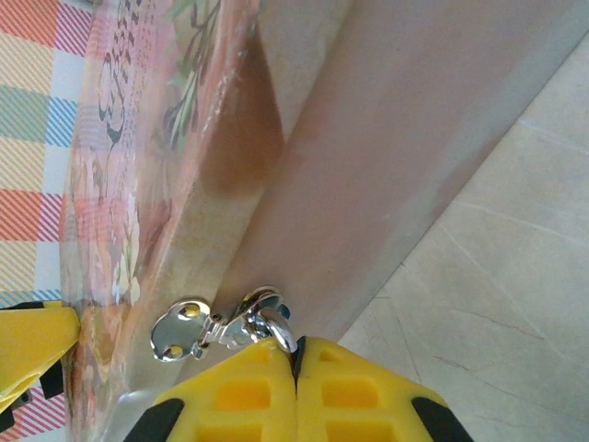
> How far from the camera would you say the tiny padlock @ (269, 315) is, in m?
0.09 meters
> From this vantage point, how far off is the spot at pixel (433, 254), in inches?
5 inches
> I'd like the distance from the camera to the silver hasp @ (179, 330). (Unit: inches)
4 inches
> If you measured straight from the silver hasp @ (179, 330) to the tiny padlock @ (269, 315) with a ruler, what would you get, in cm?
2 centimeters
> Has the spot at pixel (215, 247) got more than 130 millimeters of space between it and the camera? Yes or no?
no
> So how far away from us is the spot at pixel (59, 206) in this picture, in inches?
26 inches
